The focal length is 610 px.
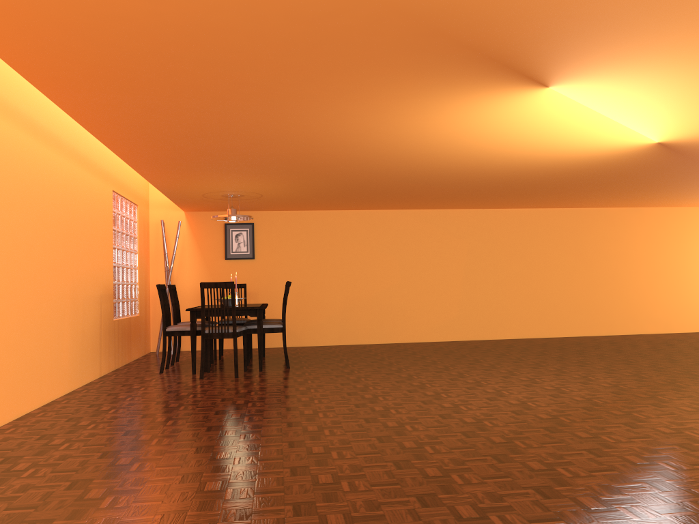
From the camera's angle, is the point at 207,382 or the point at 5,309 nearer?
the point at 5,309

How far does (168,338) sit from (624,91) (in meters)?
4.34

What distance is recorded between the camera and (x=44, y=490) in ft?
7.37

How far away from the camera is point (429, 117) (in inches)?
140

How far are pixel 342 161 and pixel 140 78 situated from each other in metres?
2.14

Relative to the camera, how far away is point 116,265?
5.96 meters

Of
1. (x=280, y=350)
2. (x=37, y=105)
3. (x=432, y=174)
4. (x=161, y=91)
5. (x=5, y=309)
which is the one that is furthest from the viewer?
(x=280, y=350)

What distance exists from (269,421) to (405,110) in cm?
189

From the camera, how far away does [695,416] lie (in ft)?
10.5

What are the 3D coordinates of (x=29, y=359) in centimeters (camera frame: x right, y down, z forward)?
(-200, 61, 378)

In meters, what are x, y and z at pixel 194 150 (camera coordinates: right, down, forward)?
(-1.09, -0.78, 4.25)

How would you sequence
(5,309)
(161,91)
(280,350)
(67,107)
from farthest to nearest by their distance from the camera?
1. (280,350)
2. (5,309)
3. (67,107)
4. (161,91)

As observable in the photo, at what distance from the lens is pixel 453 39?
244 cm

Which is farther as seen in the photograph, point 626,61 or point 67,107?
point 67,107

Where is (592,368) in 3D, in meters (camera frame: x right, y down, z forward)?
(2.04, 0.89, 5.08)

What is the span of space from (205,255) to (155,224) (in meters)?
0.72

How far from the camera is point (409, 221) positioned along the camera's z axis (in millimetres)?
7827

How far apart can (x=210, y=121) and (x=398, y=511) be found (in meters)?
2.47

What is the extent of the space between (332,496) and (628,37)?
2.13 m

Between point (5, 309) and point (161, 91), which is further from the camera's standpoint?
point (5, 309)

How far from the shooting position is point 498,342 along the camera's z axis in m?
7.53

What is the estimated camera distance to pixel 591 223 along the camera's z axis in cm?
813

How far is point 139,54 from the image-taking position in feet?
8.24
